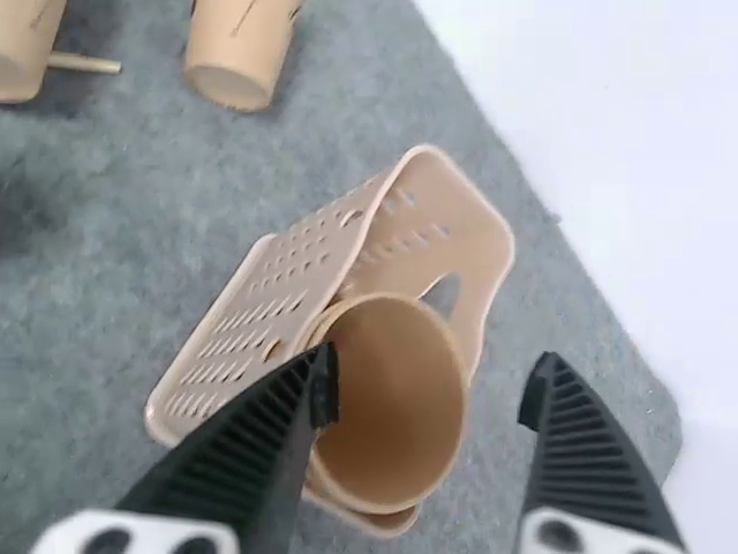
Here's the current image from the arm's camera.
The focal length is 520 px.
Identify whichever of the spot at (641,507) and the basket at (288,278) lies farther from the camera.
basket at (288,278)

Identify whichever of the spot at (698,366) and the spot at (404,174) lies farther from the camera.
spot at (698,366)

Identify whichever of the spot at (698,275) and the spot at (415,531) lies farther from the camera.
spot at (698,275)

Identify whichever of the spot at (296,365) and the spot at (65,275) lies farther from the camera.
spot at (65,275)

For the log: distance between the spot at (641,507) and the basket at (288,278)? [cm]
18.7

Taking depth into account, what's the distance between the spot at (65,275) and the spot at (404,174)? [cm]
18.6

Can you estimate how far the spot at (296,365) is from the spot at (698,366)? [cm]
60.0

